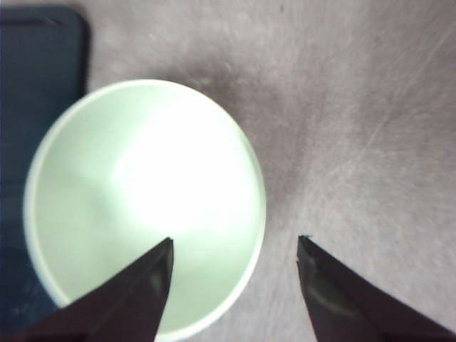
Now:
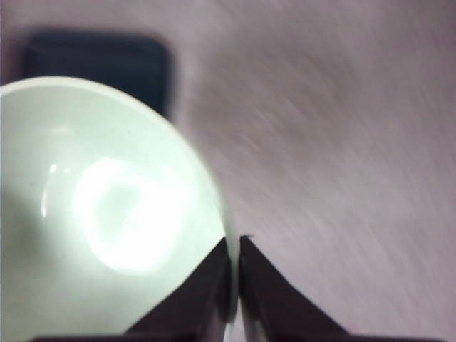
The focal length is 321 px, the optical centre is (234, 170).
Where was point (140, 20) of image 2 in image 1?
out of view
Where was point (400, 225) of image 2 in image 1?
[356, 182]
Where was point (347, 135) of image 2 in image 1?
[282, 81]
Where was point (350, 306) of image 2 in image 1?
hidden
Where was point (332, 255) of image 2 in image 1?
[280, 229]
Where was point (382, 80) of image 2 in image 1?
[315, 10]
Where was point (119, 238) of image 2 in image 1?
out of view
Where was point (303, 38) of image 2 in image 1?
out of view
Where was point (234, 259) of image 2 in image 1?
on the gripper
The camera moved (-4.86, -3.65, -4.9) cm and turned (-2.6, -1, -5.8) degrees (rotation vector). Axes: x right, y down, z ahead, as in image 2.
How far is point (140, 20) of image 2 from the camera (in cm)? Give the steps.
Same point in image 1: out of view, so can't triangulate
Estimated depth: about 29.4 cm
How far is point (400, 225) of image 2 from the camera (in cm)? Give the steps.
Same point in image 1: (356, 182)
Lens distortion: small
Without the rotation = (356, 182) rotated by (2.6, 1, 5.8) degrees = (361, 180)
Parallax in y = 180 - 225 = -45 px
Pixels from centre = 180 - 170 = 10 px
Depth = (focal length * move down - pixels from centre * move ahead) / parallax = (321 * (-3.65) - 10 * (-4.9)) / (-45) = (-1171.65 - (-49)) / (-45) = -1122.65 / (-45) = 24.9 cm
